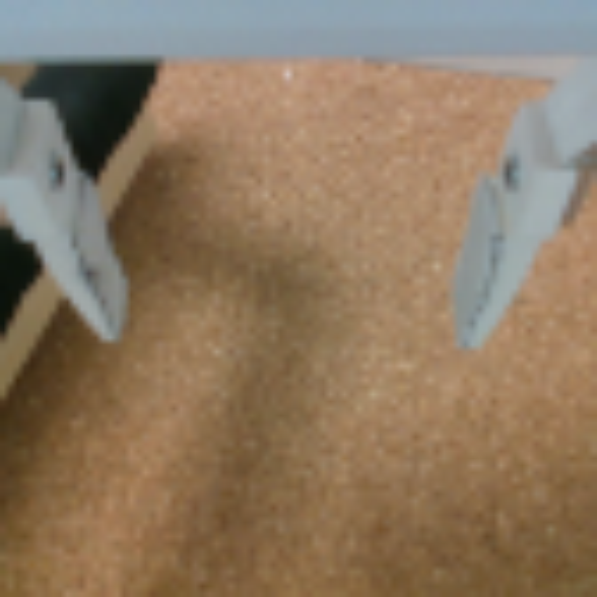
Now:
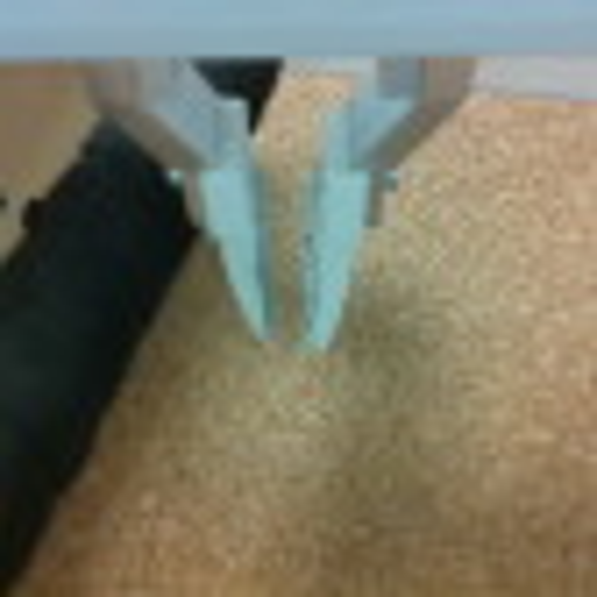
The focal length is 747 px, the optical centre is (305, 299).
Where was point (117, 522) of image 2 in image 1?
[53, 439]
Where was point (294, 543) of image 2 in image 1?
[199, 455]
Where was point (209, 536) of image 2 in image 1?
[129, 450]
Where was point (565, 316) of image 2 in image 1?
[438, 266]
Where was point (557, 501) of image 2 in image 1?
[415, 419]
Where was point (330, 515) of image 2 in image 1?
[229, 432]
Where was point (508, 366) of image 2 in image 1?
[387, 309]
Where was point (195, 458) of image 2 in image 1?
[120, 387]
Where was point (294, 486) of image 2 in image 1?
[202, 410]
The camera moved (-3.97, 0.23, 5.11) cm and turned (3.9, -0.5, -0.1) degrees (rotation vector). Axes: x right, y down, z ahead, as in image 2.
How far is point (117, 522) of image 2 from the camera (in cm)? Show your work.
Same point in image 1: (53, 439)
Lens distortion: small
With the camera's turn undone = (53, 439) rotated by (-3.9, 0.5, 0.1) degrees = (56, 491)
Disparity in x = 56 − 117 = -61 px
Pixels from centre = 56 − 305 = -249 px
Depth = (focal length × move right − pixels from centre × move ahead) / disparity = (747 × (-3.97) − (-249) × 5.11) / (-61) = (-2965.59 − (-1272.39)) / (-61) = -1693.2 / (-61) = 27.8 cm
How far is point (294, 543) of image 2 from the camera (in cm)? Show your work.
Same point in image 1: (199, 455)
Lens distortion: small
With the camera's turn undone = (199, 455) rotated by (-3.9, 0.5, 0.1) degrees = (204, 509)
Disparity in x = 204 − 294 = -90 px
Pixels from centre = 204 − 305 = -101 px
Depth = (focal length × move right − pixels from centre × move ahead) / disparity = (747 × (-3.97) − (-101) × 5.11) / (-90) = (-2965.59 − (-516.11)) / (-90) = -2449.48 / (-90) = 27.2 cm
